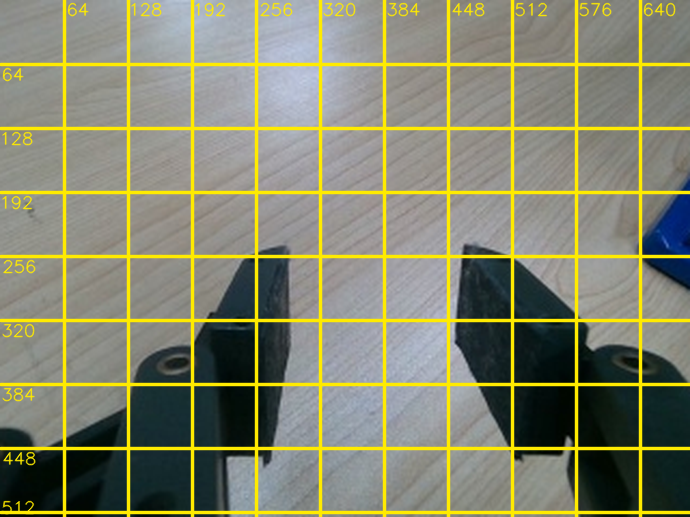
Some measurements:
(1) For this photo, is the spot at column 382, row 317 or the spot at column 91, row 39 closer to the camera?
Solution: The spot at column 382, row 317.
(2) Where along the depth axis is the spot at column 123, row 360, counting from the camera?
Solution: 0.158 meters.
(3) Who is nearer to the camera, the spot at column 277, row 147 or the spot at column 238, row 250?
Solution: The spot at column 238, row 250.
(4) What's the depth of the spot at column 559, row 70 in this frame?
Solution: 0.266 meters.
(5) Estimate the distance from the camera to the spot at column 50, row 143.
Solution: 0.220 meters.
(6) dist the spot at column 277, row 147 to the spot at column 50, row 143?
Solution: 0.110 meters.
